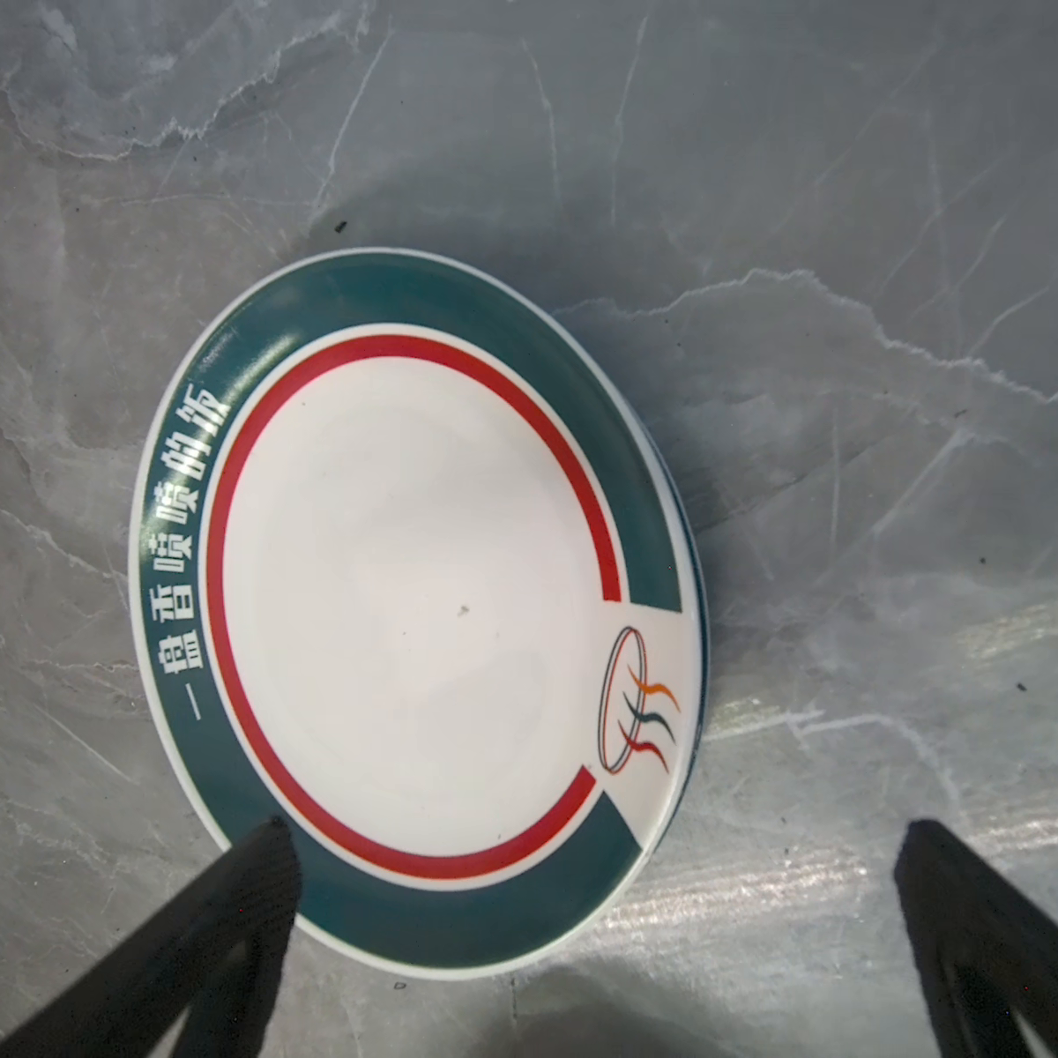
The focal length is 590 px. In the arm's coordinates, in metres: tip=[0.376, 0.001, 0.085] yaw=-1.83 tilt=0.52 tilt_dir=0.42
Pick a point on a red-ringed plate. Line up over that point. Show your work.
Red-ringed plate: pixel (421, 614)
Spot straight below the gripper: (663, 739)
Offset right in the picture ≈ -0.077 m
Offset up in the picture ≈ 0.018 m
Picture right, in the arm's axes = (cos(yaw), sin(yaw)) = (cos(-1.83), sin(-1.83)) = (-0.256, -0.967)
Picture up, in the arm's axes = (-sin(yaw), cos(yaw)) = (0.967, -0.256)
Move = offset right × picture right + offset up × picture up = -0.077 × (-0.256, -0.967) + 0.018 × (0.967, -0.256) = (0.037, 0.070) m
New position = tip + move = (0.376, 0.001) + (0.037, 0.070) = (0.413, 0.071) m
Distance to move = √(0.037² + 0.070²) = 0.079 m
Lined up already (within 0.02 m)? 0.079 ≥ 0.02, so no
